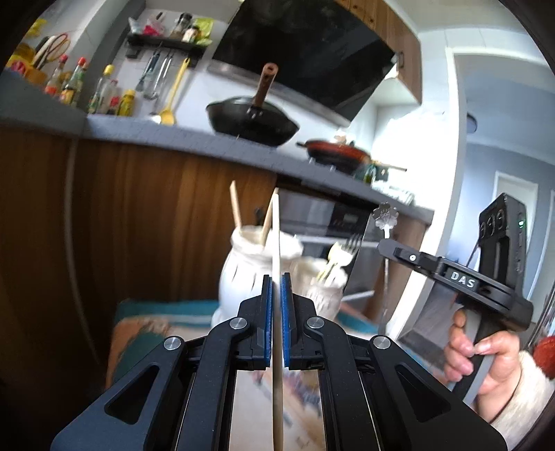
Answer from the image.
How far into the scene is the white holder at x=243, y=274, counting from the camera in cm? Return JSON.
Answer: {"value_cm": 21.9}
How far into the scene is the spot at x=103, y=248, counting from the camera in cm? Return JSON.
Answer: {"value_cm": 34.1}
How far into the scene is the chopstick at x=276, y=243, counting from the camera in cm? Return JSON.
Answer: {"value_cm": 15.0}
How far into the scene is the spot at x=127, y=124, counting from the camera in cm? Return JSON.
Answer: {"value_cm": 28.1}
